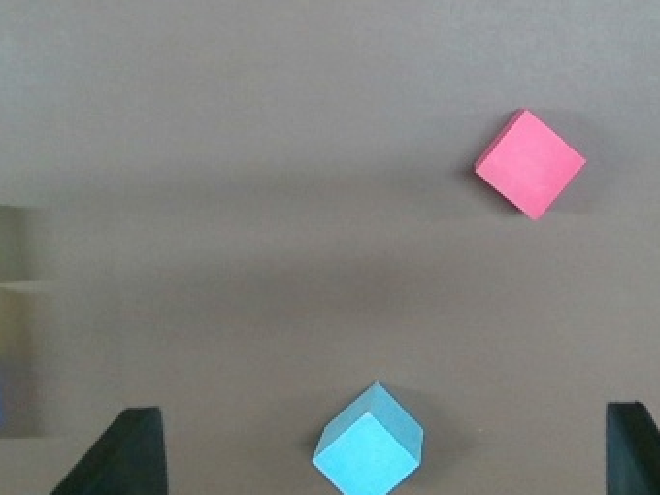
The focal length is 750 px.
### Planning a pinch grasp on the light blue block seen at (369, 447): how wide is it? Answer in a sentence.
Measured across, the light blue block seen at (369, 447) comes to 7.8 cm.

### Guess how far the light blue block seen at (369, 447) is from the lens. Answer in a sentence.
Relative to the camera, the light blue block seen at (369, 447) sits at a depth of 57.3 cm.

